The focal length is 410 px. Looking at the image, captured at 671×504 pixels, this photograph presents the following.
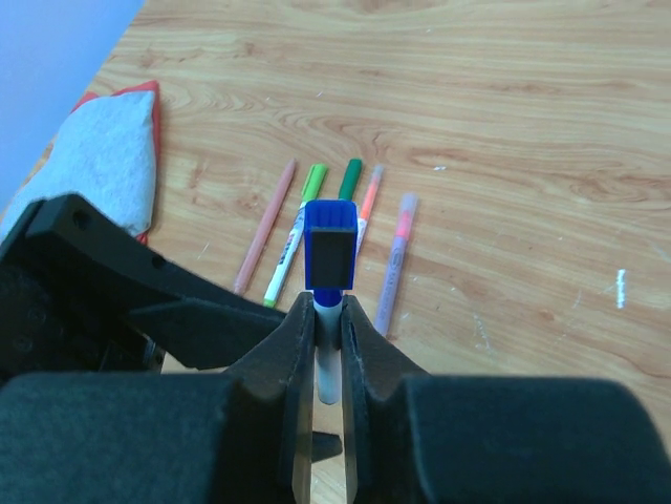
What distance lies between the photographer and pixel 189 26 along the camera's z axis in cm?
58.0

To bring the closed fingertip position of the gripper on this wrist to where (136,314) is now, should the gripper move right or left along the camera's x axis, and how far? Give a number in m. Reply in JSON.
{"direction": "left", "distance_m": 0.071}

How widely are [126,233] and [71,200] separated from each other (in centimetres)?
2.2

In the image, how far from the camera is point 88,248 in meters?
0.139

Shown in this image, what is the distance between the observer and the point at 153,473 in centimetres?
2.9

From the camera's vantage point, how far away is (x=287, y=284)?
1.158 feet

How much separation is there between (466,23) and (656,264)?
0.901 ft

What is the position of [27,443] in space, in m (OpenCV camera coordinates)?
(-0.023, 0.014, 0.030)

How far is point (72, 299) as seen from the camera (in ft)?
0.477

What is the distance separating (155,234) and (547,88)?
1.316 ft

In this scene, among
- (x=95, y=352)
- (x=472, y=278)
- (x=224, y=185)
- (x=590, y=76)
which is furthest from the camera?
(x=224, y=185)

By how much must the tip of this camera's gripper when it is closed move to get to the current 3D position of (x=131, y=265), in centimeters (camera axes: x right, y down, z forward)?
(-6.8, -1.4, 0.0)

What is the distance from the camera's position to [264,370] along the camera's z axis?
81 millimetres

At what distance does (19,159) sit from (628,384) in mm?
784

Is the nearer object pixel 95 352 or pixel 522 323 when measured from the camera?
pixel 95 352

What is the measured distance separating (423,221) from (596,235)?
12.0 cm

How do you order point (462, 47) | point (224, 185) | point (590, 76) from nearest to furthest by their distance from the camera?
1. point (590, 76)
2. point (462, 47)
3. point (224, 185)

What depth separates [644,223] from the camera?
0.268 meters

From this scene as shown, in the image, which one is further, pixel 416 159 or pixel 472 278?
pixel 416 159

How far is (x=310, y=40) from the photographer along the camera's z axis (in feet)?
1.531

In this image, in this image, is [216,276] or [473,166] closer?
[473,166]

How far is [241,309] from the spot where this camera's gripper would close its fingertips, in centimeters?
3.5

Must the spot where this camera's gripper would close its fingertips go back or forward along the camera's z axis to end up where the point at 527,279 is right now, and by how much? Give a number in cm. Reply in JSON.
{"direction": "forward", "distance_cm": 13.3}

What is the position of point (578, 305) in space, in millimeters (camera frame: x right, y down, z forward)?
(161, 36, 265)

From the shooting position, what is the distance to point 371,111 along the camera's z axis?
392mm

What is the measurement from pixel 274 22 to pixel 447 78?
0.256 m

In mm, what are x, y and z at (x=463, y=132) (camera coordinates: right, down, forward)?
(112, -99, 345)
